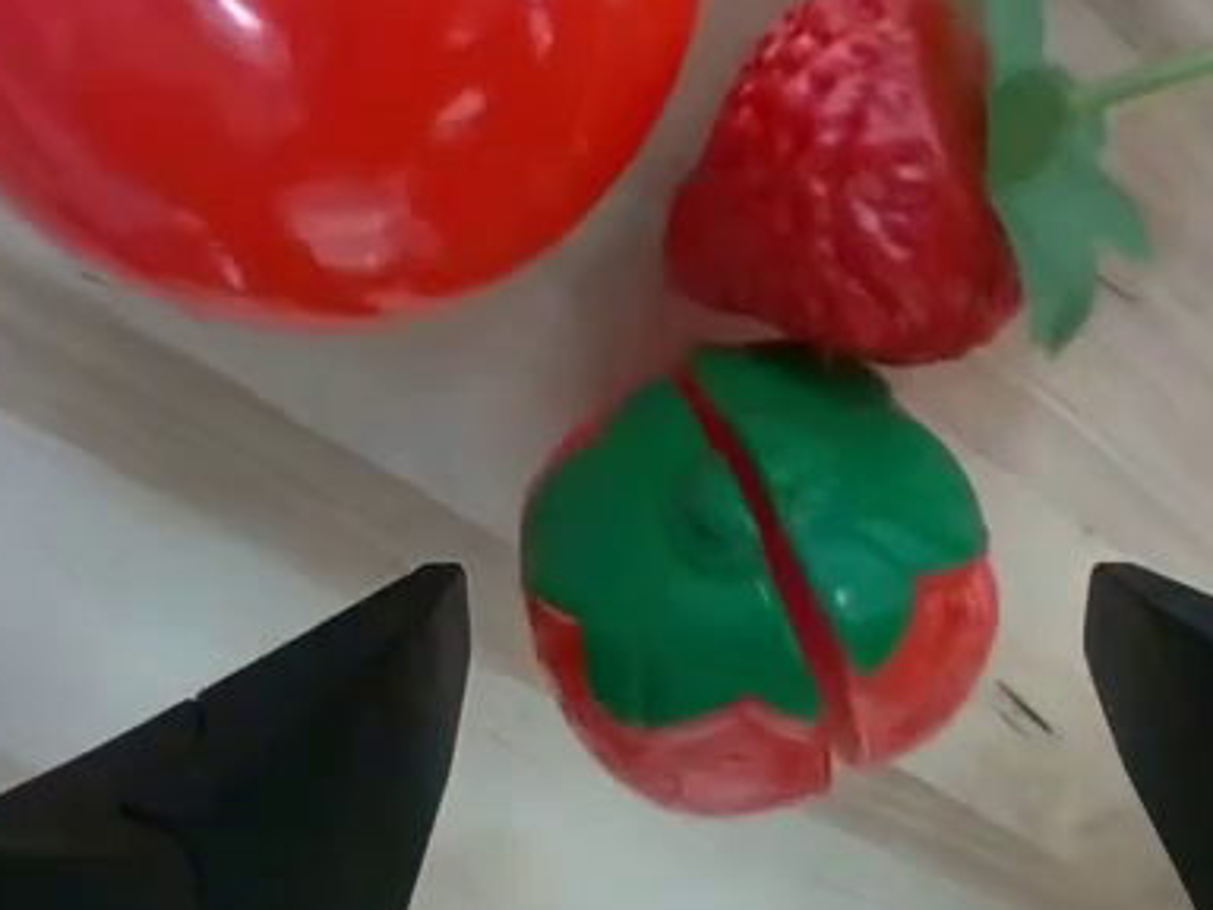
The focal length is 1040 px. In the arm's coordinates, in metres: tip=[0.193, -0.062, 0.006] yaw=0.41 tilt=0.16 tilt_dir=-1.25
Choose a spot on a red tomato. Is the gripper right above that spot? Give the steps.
Red tomato: at (766, 627)
Spot straight below the gripper: (807, 608)
Gap right in the image ≈ -0.005 m
Gap up in the image ≈ 0.015 m
Image right, in the arm's axes = (cos(yaw), sin(yaw)) = (cos(0.41), sin(0.41)) = (0.917, 0.399)
Image up, in the arm's axes = (-sin(yaw), cos(yaw)) = (-0.399, 0.917)
Move = gap right × image right + gap up × image up = -0.005 × (0.917, 0.399) + 0.015 × (-0.399, 0.917) = (-0.011, 0.012) m
Goal = tip + move = (0.193, -0.062) + (-0.011, 0.012) = (0.182, -0.050) m
Length of the move = √((-0.011)² + 0.012²) = 0.016 m
Lined up (within 0.02 m)? 0.016 < 0.02, so yes
